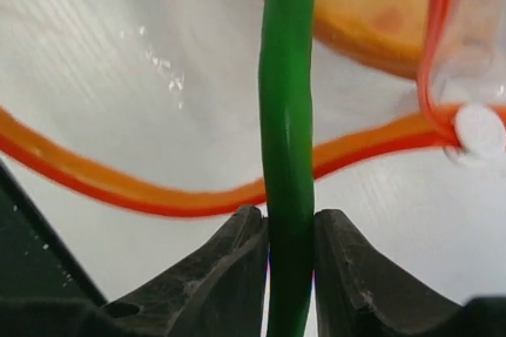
Query: How far does the red-orange zipper located at (x=62, y=167) lie from the point of view of this shot?
Result: 30.2 cm
Query: From the wrist camera view, is the red-orange zipper located at (x=62, y=167) on the gripper's left side?
Result: yes
Query: fingertips to the zip-top bag located at (x=98, y=22), forward component along the gripper's axis only?
Result: 15.3 cm
Query: Side offset from my fingertips to the zip-top bag located at (x=98, y=22)?
Result: left: 11.0 cm
